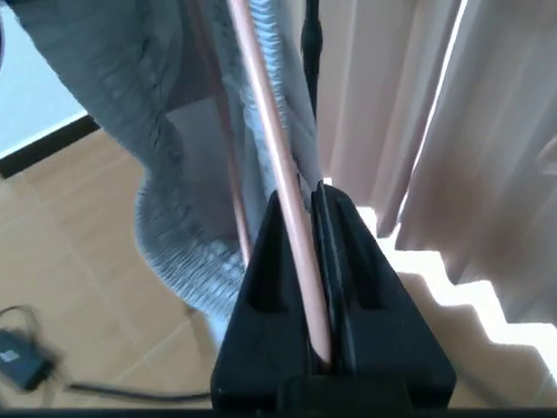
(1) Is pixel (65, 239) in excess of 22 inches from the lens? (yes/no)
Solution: yes
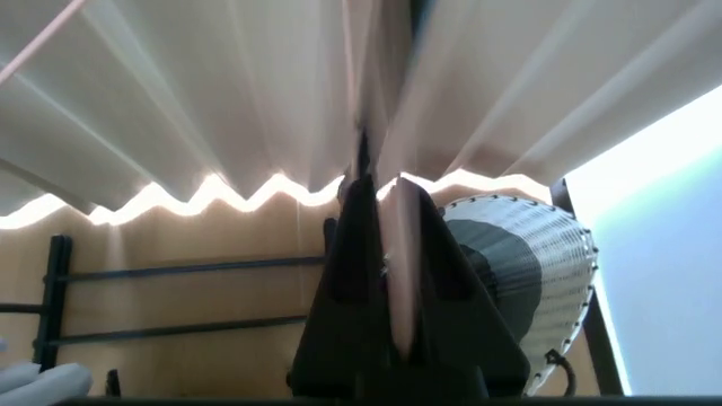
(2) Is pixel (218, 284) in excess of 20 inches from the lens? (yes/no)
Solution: yes
